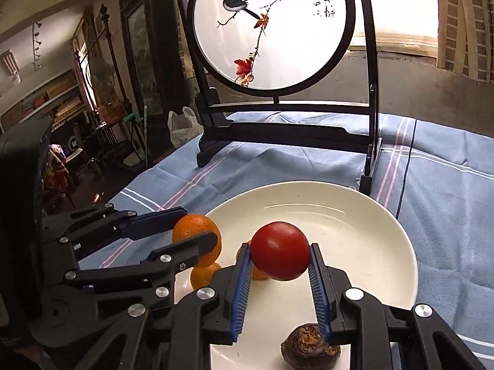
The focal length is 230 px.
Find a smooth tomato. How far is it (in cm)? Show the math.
Location: (280, 248)
Edges: (279, 221), (281, 280)
Size in the image = √((281 - 279)² + (280 - 221)²) = 59 px
Actual size ≈ 2.9 cm
Distance = focal length × actual size / size in the image = 230 × 2.9 / 59 = 11.3 cm
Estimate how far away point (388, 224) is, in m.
0.232
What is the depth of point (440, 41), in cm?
52.7
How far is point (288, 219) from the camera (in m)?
0.297
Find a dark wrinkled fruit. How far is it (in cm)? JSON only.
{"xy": [305, 350], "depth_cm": 14.4}
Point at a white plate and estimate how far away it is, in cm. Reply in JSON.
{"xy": [358, 235], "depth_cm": 25.4}
